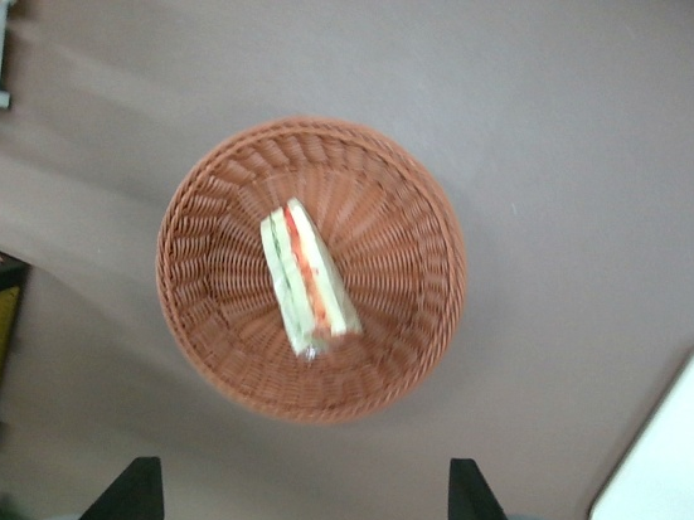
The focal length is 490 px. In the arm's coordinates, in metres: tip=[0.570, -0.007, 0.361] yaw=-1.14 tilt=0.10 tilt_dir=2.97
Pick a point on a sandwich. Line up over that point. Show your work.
Sandwich: at (319, 314)
Going straight down, the gripper lands at: (350, 278)
Offset right in the picture ~ -0.021 m
Offset up in the picture ~ -0.011 m
Picture right, in the arm's axes = (cos(yaw), sin(yaw)) = (cos(-1.14), sin(-1.14)) = (0.418, -0.909)
Picture up, in the arm's axes = (-sin(yaw), cos(yaw)) = (0.909, 0.418)
Move = offset right * picture right + offset up * picture up = -0.021 * (0.418, -0.909) + (-0.011) * (0.909, 0.418) = (-0.019, 0.014) m
Goal = tip + move = (0.570, -0.007) + (-0.019, 0.014) = (0.551, 0.007) m
Distance to move = sqrt((-0.019)**2 + 0.014**2) = 0.024 m
Lined up already (within 0.02 m)? 0.024 >= 0.02, so no
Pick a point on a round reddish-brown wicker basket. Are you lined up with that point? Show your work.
Round reddish-brown wicker basket: at (386, 220)
Going straight down, the gripper lands at: (350, 278)
Offset right in the picture ~ 0.036 m
Offset up in the picture ~ 0.057 m
Picture right, in the arm's axes = (cos(yaw), sin(yaw)) = (cos(-1.14), sin(-1.14)) = (0.418, -0.909)
Picture up, in the arm's axes = (-sin(yaw), cos(yaw)) = (0.909, 0.418)
Move = offset right * picture right + offset up * picture up = 0.036 * (0.418, -0.909) + 0.057 * (0.909, 0.418) = (0.067, -0.009) m
Goal = tip + move = (0.570, -0.007) + (0.067, -0.009) = (0.637, -0.016) m
Distance to move = sqrt(0.067**2 + (-0.009)**2) = 0.068 m
Lined up (within 0.02 m)? 0.068 >= 0.02, so no
